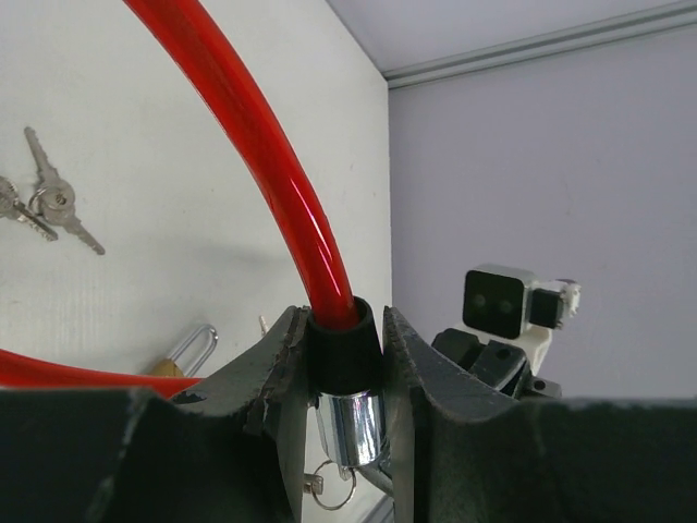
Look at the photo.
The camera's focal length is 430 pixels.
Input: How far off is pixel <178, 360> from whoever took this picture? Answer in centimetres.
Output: 31.0
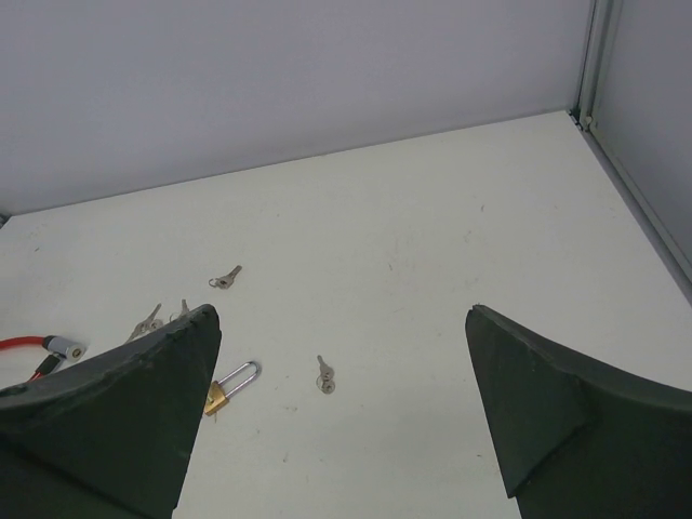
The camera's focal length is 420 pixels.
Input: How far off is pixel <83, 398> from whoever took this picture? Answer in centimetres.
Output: 7.2
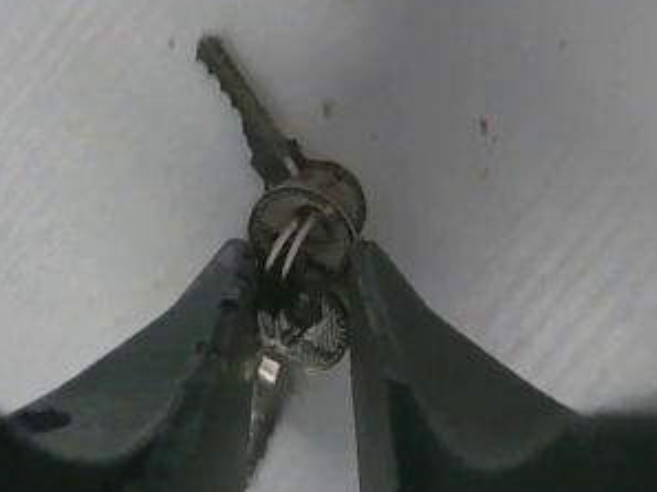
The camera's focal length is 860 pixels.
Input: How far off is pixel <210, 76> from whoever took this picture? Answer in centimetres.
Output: 14.6
